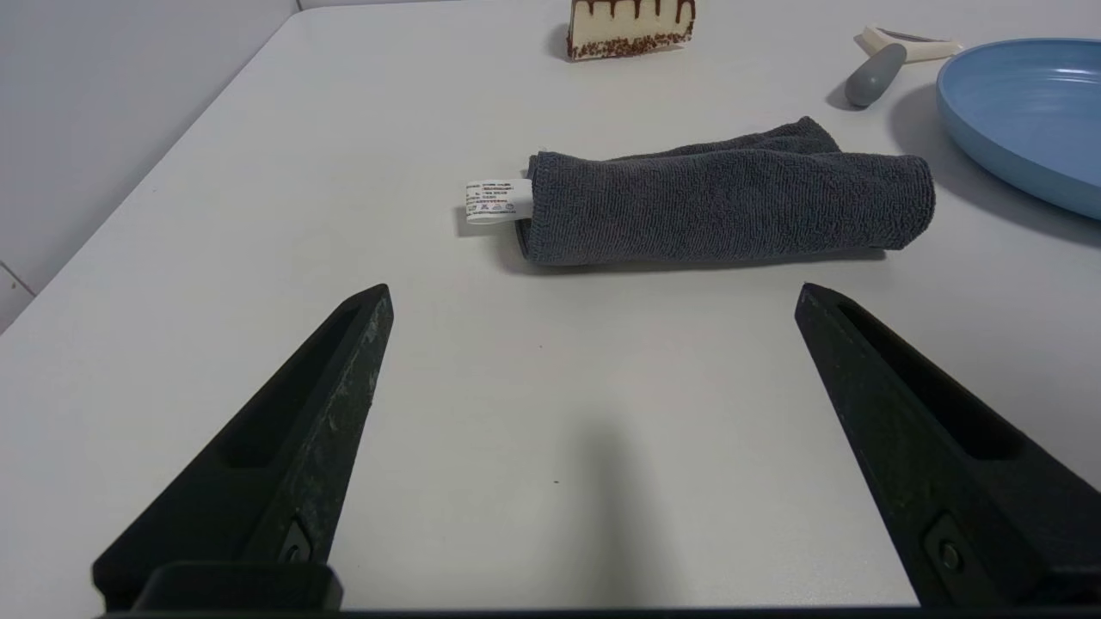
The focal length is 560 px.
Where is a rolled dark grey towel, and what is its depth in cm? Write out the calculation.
Position in the image: (722, 202)
Edge pixels: (468, 222), (930, 175)
Size in pixels = sqrt((930 - 468)^2 + (222 - 175)^2) = 464 px
Actual size: about 20.4 cm
Distance from the camera = focal length * actual size / size in pixels = 560 * 20.4 / 464 = 24.6 cm
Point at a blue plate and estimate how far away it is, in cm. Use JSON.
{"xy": [988, 137], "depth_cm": 27.0}
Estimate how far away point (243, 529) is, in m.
0.07
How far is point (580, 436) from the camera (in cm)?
19.5
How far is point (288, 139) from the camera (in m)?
0.35
